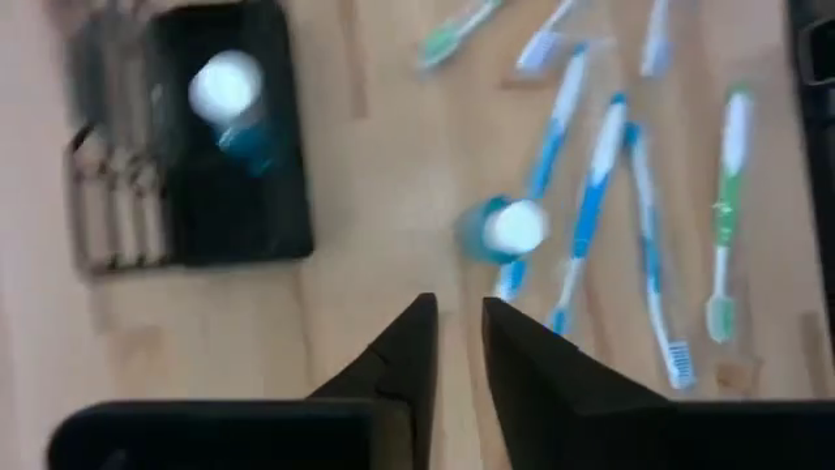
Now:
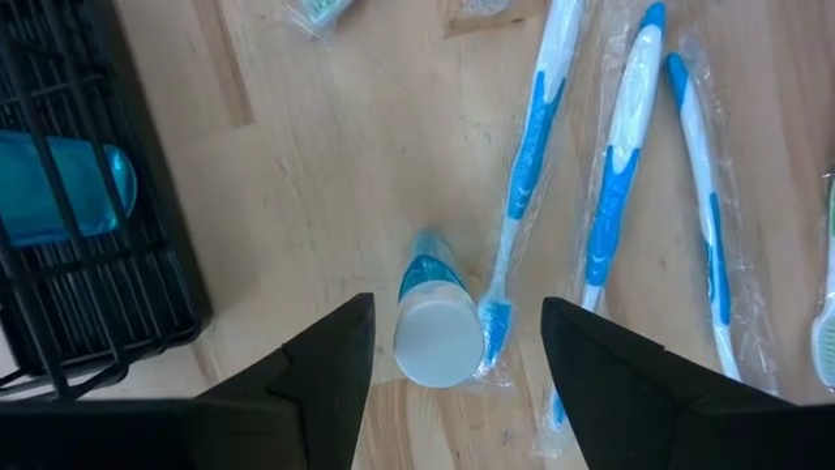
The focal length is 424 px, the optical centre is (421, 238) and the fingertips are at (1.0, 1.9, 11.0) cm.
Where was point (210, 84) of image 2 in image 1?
[344, 88]
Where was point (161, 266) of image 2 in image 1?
[292, 202]
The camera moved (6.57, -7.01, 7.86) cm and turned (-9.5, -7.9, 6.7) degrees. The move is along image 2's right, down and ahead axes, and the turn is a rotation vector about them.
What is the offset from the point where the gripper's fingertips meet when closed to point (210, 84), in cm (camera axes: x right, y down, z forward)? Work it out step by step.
Match in image 1: (344, 88)
Lens distortion: small
Without the rotation = (344, 88) rotated by (9.5, 7.9, -6.7) degrees = (378, 15)
Shift in x = 378 - 210 = 168 px
Pixels from centre = 378 - 421 = -43 px
Depth = (focal length × move right - pixels from centre × move ahead) / shift = (424 × 6.57 - (-43) × 7.86) / 168 = (2785.68 - (-337.98)) / 168 = 3123.66 / 168 = 18.6 cm
Right of the camera ≈ -9.3 cm
Down from the camera ≈ -6.9 cm
Offset = (right, down, depth) - fingertips = (-9.3, -6.9, 18.6) - (1.0, 1.9, 11.0) = (-10.3, -8.8, 7.6) cm
Would the fingertips close on that exact spot? no
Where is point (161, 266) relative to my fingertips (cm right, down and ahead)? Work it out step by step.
Match in image 1: (292, 202)
Lens distortion: small
Without the rotation = (292, 202) rotated by (9.5, 7.9, -6.7) degrees = (344, 144)
Shift in x = 344 - 161 = 183 px
Pixels from centre = 344 - 421 = -77 px
Depth = (focal length × move right - pixels from centre × move ahead) / shift = (424 × 6.57 - (-77) × 7.86) / 183 = (2785.68 - (-605.22)) / 183 = 3390.9 / 183 = 18.5 cm
Right of the camera = (x - centre x) × depth / focal length = (161 - 421) × 18.5 / 424 = -11.3 cm
Down from the camera = (y - centre y) × depth / focal length = (266 - 238) × 18.5 / 424 = 1.2 cm
Offset = (right, down, depth) - fingertips = (-11.3, 1.2, 18.5) - (1.0, 1.9, 11.0) = (-12.3, -0.7, 7.5) cm
Would the fingertips close on that exact spot? no
